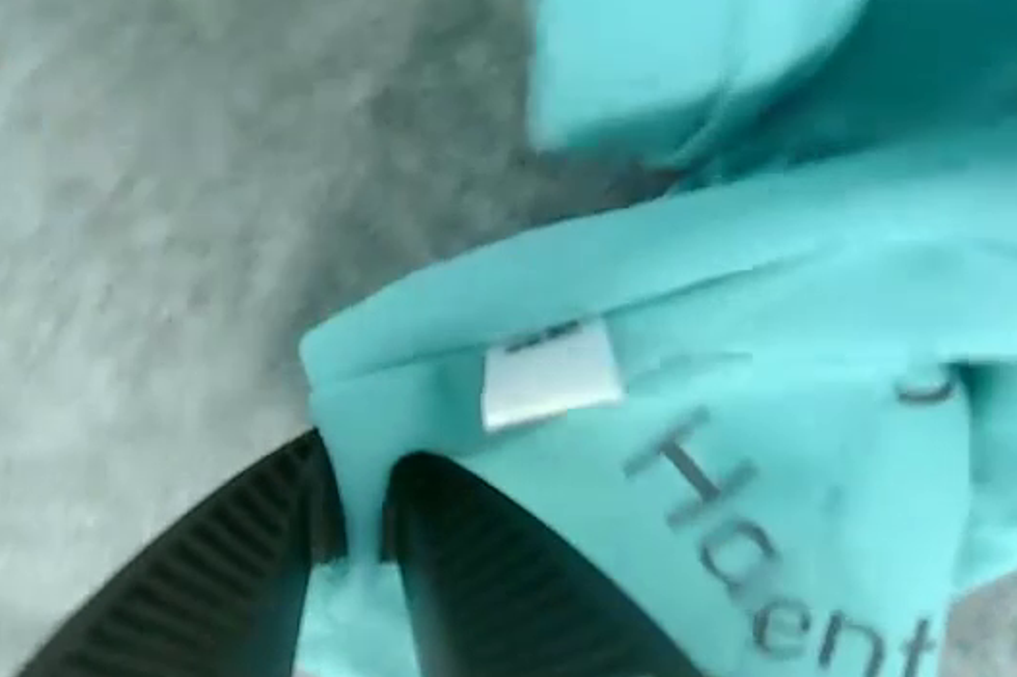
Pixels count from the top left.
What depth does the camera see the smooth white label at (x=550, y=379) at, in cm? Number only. 12.7
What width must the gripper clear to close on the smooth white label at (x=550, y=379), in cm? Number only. 1.1
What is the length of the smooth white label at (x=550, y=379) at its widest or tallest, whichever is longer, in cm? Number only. 2.0
